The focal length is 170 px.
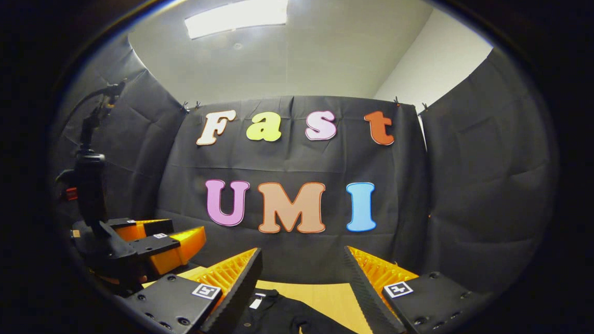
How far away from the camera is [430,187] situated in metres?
0.836

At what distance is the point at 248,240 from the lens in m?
0.824

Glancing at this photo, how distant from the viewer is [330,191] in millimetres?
894

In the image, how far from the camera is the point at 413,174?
853 mm

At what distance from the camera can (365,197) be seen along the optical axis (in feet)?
2.801

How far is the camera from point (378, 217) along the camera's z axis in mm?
806

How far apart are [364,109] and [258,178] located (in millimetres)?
869

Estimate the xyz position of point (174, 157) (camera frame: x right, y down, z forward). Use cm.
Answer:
(-94.6, -12.1, 108.0)

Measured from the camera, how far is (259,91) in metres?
2.357

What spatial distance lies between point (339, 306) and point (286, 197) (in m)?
0.675

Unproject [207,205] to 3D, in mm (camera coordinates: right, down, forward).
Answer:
(-543, 248, 912)

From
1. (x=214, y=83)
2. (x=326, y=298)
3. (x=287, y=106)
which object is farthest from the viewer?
(x=214, y=83)

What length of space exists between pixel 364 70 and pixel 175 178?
2.568 meters

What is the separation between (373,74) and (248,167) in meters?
2.259

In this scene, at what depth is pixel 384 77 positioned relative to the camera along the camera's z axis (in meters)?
1.947

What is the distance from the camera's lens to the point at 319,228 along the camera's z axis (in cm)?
82.6

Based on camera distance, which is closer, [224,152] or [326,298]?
[326,298]

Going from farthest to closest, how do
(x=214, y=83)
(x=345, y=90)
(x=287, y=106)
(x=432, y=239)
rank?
1. (x=345, y=90)
2. (x=214, y=83)
3. (x=287, y=106)
4. (x=432, y=239)

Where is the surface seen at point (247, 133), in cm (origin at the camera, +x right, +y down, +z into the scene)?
(-32.9, -26.3, 109.4)

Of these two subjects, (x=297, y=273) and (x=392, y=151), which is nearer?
(x=297, y=273)

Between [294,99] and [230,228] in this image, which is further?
[294,99]

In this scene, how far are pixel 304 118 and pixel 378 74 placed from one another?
179.4cm

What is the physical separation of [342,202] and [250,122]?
2.767ft
